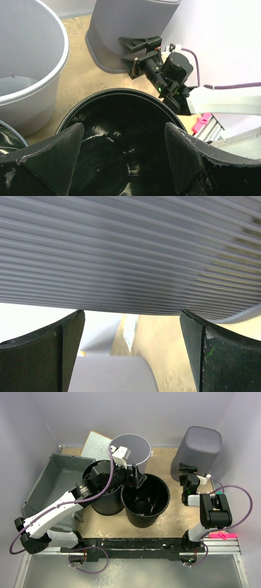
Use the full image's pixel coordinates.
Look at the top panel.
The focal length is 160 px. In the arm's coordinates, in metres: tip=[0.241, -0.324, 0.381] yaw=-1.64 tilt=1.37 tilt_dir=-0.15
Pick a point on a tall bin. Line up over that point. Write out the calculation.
Tall bin: pixel (130, 28)
Where the gripper would land: (79, 169)
Error right in the picture ≈ 0.063 m
Error up in the picture ≈ 0.353 m
Picture right, in the arm's axes = (cos(yaw), sin(yaw)) = (cos(-1.64), sin(-1.64)) = (-0.069, -0.998)
Picture up, in the arm's axes = (-sin(yaw), cos(yaw)) = (0.998, -0.069)
Move = error right × picture right + error up × picture up = 0.063 × (-0.069, -0.998) + 0.353 × (0.998, -0.069) = (0.348, -0.087) m
Goal = tip + move = (0.241, -0.324) + (0.348, -0.087) = (0.589, -0.411) m
Length of the move = √(0.348² + (-0.087)²) = 0.359 m
Already lined up (within 0.02 m)? 0.359 ≥ 0.02, so no
